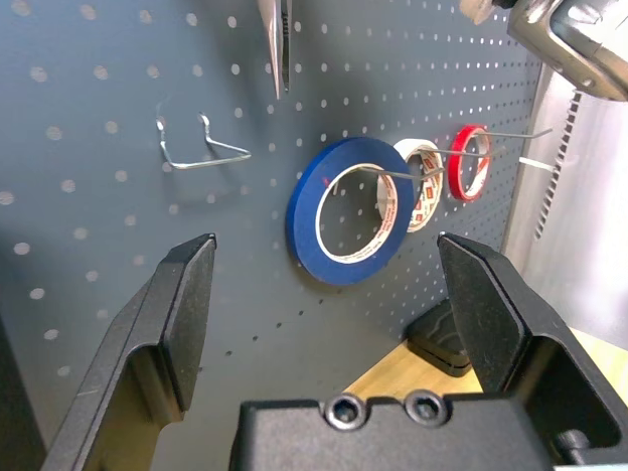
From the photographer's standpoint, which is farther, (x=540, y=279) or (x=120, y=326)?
(x=540, y=279)

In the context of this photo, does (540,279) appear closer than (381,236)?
No

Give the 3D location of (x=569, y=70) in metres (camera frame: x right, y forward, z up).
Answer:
(0.102, 0.157, 0.066)

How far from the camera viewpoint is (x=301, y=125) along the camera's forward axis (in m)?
0.269

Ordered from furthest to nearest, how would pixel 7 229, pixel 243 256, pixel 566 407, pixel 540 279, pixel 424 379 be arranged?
pixel 540 279, pixel 424 379, pixel 243 256, pixel 7 229, pixel 566 407

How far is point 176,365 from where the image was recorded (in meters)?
0.087

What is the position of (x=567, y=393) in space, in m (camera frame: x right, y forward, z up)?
(0.049, 0.076, -0.031)

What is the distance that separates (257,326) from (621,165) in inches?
31.98

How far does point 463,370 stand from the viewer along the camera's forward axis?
461 mm

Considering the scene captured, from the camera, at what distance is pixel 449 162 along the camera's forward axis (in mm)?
444

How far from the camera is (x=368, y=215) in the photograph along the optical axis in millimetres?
359

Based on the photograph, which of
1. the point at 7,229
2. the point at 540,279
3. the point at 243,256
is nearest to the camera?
the point at 7,229

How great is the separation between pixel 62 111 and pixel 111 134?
0.070 feet

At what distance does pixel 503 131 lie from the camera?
54.1 cm

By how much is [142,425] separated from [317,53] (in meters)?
0.244

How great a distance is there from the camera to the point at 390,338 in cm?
48.0

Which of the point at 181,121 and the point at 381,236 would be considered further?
the point at 381,236

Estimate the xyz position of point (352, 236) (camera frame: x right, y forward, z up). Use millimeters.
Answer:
(34, 351, 0)

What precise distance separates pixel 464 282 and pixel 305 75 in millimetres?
195

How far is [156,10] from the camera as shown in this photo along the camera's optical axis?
183 mm

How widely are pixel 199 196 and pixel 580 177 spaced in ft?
2.826

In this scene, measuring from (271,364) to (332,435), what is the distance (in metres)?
0.288

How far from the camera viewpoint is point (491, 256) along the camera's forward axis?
0.105 metres
